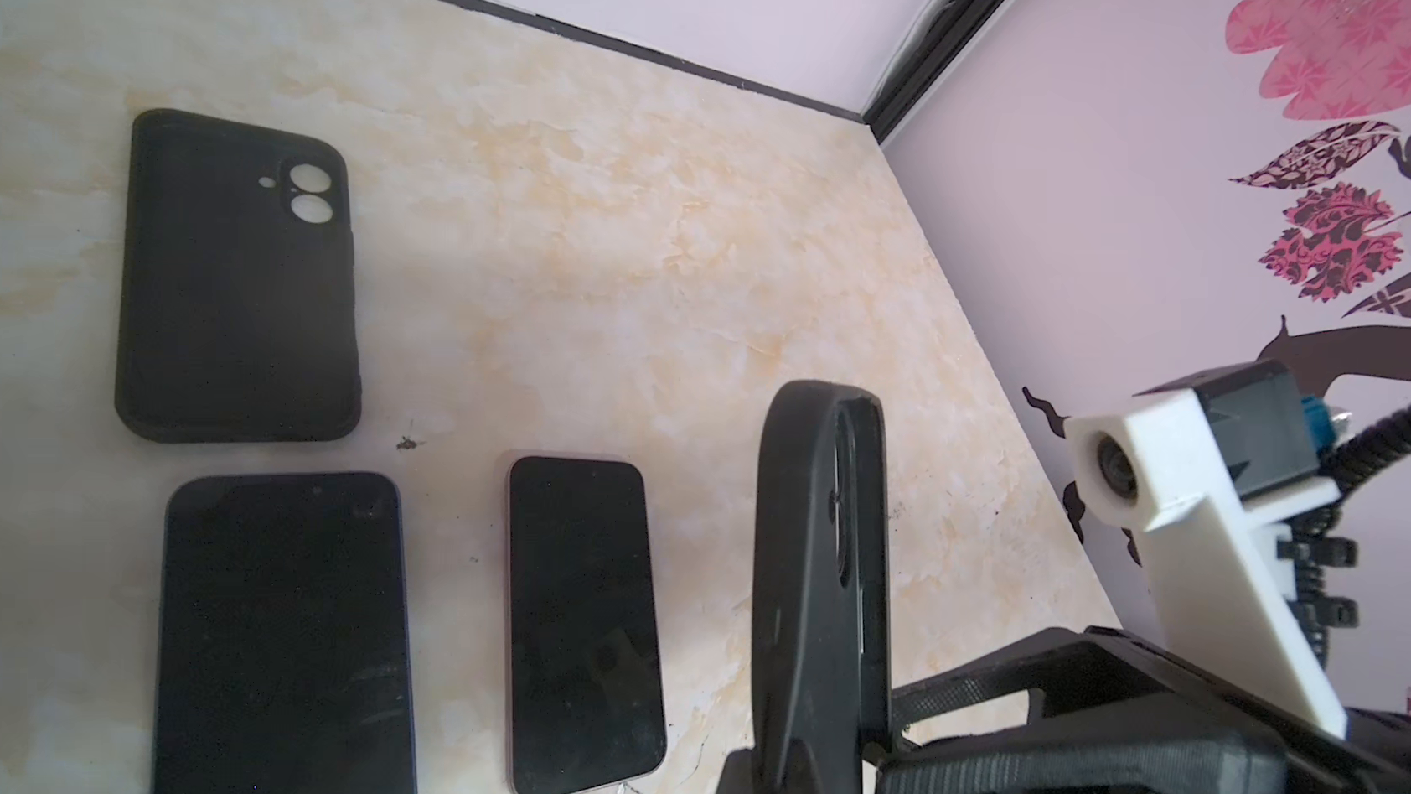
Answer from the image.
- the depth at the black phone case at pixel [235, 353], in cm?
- about 23.4 cm
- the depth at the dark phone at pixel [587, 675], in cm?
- about 26.2 cm
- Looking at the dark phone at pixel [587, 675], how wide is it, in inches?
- about 2.7 in
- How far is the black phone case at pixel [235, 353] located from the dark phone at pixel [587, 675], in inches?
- about 7.7 in
